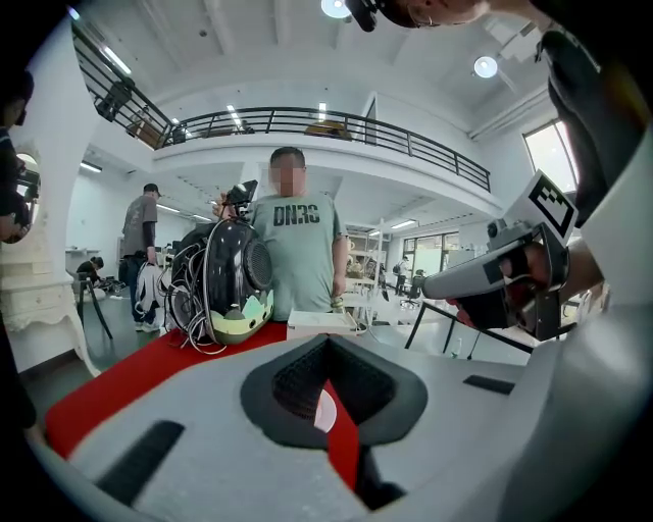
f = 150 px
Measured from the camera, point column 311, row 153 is 200.0 centimeters away.
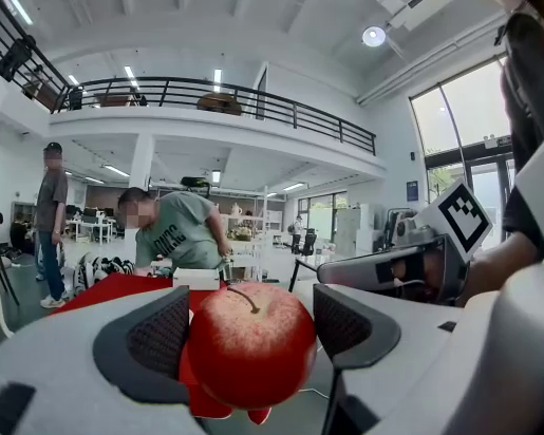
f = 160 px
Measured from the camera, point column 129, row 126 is 169.4 centimeters away.
